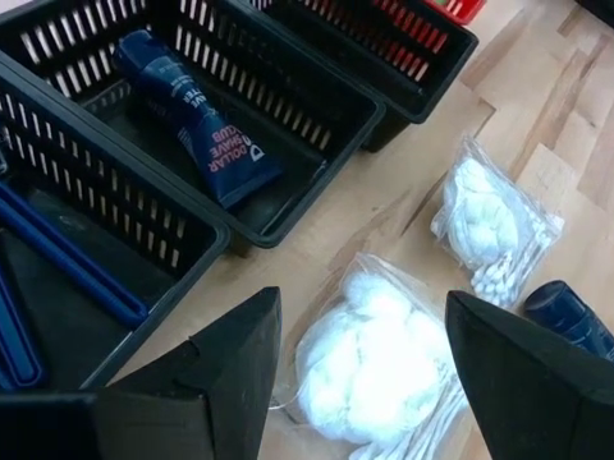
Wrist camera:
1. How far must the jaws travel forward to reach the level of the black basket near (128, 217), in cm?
Something like 7.6 cm.
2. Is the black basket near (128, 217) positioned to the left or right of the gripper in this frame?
Left, that's it.
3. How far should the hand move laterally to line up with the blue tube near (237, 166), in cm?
My estimate is 5.8 cm to the left.
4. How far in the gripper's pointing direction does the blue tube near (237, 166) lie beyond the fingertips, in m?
Around 0.120 m to go.
